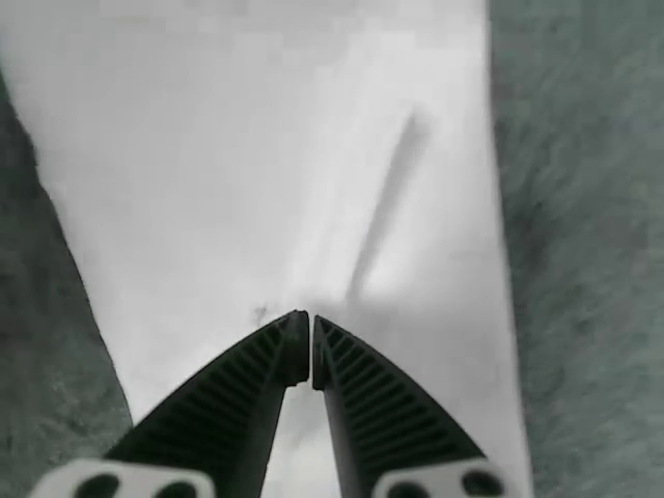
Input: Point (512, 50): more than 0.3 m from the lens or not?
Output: Nope.
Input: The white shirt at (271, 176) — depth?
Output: 0.141 m.
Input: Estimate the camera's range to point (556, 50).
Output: 0.141 m.
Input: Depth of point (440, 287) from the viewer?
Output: 0.158 m.
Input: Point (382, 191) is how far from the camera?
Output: 0.147 m.
